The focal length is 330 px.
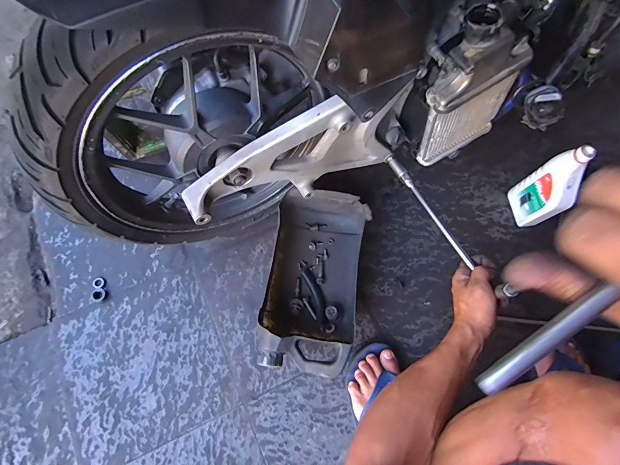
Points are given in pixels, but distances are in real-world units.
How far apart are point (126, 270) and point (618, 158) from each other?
114.0 cm

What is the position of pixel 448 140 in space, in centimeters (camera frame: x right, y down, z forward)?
(22.8, -15.3, 53.8)

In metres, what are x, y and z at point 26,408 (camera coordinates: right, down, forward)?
(-0.526, 0.326, 0.604)

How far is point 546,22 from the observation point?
1.772ft

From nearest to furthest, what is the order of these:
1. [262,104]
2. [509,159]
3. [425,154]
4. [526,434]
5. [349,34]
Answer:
1. [526,434]
2. [349,34]
3. [262,104]
4. [425,154]
5. [509,159]

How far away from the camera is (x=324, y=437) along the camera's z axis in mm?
591

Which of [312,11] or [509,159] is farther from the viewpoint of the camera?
[509,159]

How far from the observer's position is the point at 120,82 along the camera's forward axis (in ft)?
1.088

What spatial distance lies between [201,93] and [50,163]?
0.205 metres

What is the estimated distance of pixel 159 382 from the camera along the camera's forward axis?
24.30 inches

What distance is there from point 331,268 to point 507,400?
1.362 feet

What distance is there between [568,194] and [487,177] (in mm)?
176

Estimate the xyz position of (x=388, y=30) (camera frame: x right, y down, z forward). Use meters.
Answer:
(0.082, -0.210, 0.339)

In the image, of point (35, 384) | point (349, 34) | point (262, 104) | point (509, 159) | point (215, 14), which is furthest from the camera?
point (509, 159)

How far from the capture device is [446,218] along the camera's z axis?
72.6 centimetres

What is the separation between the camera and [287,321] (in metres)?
0.652

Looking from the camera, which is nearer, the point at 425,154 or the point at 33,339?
the point at 425,154

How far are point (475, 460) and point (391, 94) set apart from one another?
41.0cm

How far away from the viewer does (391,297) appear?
67.4 centimetres

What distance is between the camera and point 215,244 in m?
0.709

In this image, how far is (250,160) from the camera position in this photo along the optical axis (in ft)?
1.551

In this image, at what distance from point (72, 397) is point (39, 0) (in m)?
0.648
